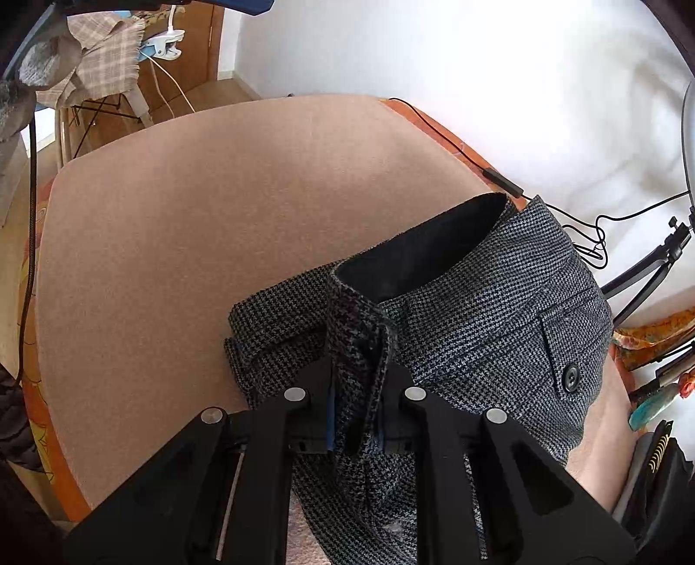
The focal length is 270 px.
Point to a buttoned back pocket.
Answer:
(569,373)

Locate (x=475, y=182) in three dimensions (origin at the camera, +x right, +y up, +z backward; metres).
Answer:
(0.171, 0.126, -0.320)

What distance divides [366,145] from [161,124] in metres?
0.26

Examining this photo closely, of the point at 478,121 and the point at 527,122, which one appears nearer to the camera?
the point at 527,122

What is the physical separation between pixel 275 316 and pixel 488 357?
106 millimetres

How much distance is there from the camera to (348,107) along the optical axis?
13.57 inches

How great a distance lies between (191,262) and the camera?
15.7 cm

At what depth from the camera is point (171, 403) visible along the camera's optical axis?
11.1 cm

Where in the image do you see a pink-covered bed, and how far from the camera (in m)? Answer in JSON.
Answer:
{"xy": [216, 226], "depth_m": 0.177}

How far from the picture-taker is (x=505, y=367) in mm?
116

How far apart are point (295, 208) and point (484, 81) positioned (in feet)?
1.28

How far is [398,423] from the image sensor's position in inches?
2.68

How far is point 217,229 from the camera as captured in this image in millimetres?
176

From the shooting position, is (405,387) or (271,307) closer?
(405,387)

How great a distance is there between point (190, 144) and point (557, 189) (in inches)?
19.52

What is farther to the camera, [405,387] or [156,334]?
[156,334]

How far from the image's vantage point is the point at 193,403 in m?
0.12

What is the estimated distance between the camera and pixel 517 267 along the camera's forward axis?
131mm

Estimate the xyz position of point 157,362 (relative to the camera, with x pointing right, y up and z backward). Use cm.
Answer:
(-10.7, -4.8, -11.9)
